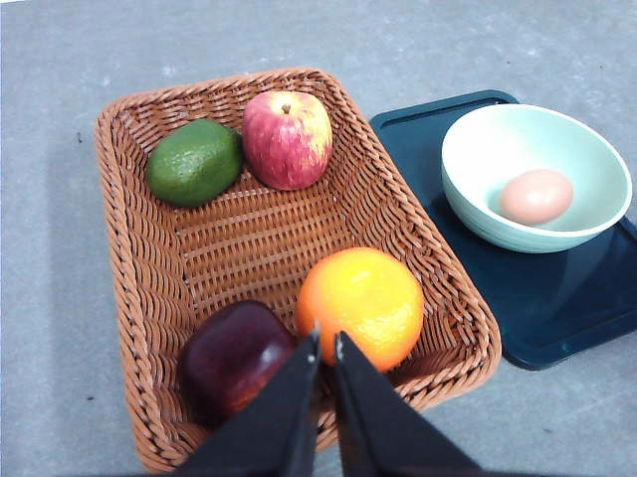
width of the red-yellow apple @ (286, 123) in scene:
6.7 centimeters
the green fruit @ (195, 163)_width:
5.3 centimeters
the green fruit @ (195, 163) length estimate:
7.8 centimeters
